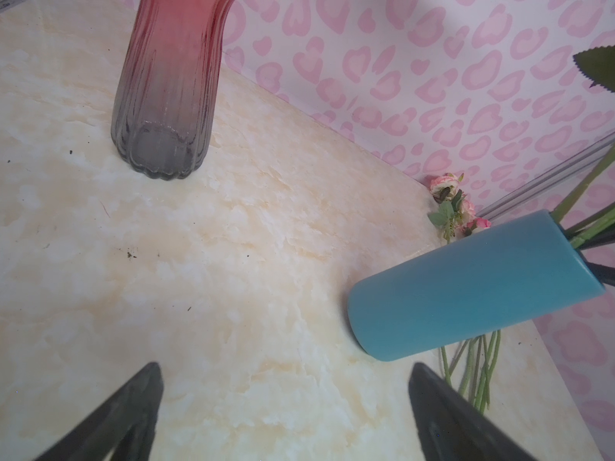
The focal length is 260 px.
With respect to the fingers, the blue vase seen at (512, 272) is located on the right.
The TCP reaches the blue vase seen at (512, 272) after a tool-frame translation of 0.187 m to the right, 0.034 m down and 0.108 m forward.
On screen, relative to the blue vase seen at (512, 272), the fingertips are lower.
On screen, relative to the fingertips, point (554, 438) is lower.
